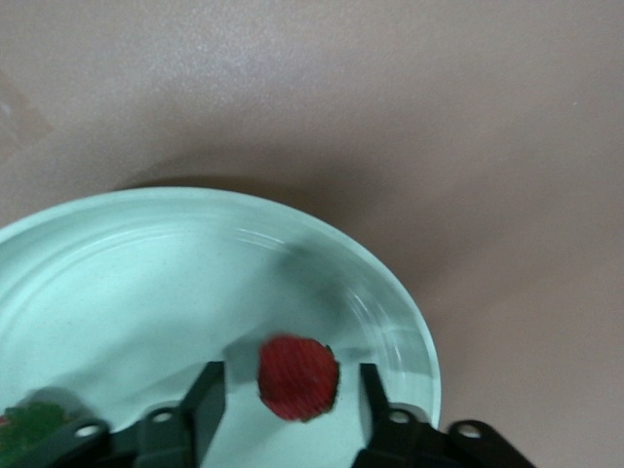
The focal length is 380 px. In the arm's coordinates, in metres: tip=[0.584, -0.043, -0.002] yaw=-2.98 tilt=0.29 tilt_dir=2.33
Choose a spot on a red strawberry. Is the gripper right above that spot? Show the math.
Red strawberry: at (297, 377)
Spot straight below the gripper: (291, 381)
Offset right in the picture ≈ 0.000 m
Offset up in the picture ≈ 0.020 m
Picture right, in the arm's axes = (cos(yaw), sin(yaw)) = (cos(-2.98), sin(-2.98)) = (-0.987, -0.161)
Picture up, in the arm's axes = (-sin(yaw), cos(yaw)) = (0.161, -0.987)
Move = offset right * picture right + offset up * picture up = 0.000 * (-0.987, -0.161) + 0.020 * (0.161, -0.987) = (0.003, -0.020) m
New position = tip + move = (0.584, -0.043) + (0.003, -0.020) = (0.587, -0.063) m
Distance to move = sqrt(0.003^2 + (-0.020)^2) = 0.02022 m
Lined up (within 0.02 m)? 0.02022 >= 0.02, so no
